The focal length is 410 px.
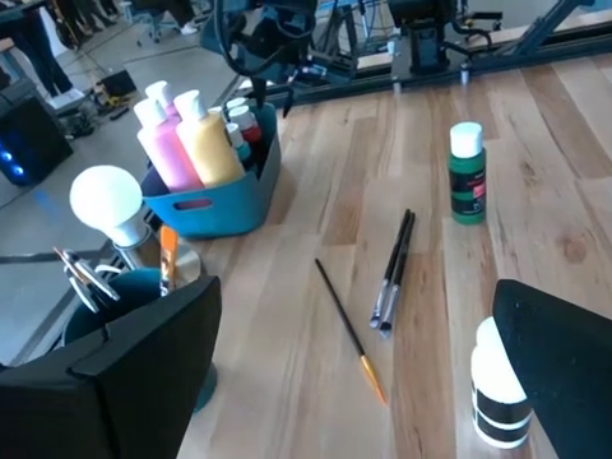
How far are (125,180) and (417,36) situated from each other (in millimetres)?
504

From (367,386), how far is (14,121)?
3.543m

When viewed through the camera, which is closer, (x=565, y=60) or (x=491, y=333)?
(x=491, y=333)

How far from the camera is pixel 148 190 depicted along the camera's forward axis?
1.598 ft

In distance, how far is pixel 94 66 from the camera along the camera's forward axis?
13.735 ft

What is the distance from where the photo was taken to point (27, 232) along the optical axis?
2.616 meters

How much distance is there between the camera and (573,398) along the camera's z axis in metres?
0.076

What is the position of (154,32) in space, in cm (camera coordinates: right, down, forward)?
(-182.1, -238.1, 504.8)

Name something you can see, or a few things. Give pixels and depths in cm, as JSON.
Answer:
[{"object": "white-capped bottle", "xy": [499, 381], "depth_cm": 21.0}, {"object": "green bottle", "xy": [467, 172], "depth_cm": 37.0}]

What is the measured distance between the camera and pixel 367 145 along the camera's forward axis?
0.580m

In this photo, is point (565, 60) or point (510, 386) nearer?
point (510, 386)

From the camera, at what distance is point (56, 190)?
2968 millimetres

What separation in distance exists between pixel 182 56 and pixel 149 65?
0.391 metres

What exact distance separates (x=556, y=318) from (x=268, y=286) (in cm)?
35.4

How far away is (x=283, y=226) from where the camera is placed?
49.2 cm

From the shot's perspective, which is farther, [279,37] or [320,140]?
[320,140]

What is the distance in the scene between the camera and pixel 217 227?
0.487 meters

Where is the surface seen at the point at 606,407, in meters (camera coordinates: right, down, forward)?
(0.052, 0.031, 0.068)
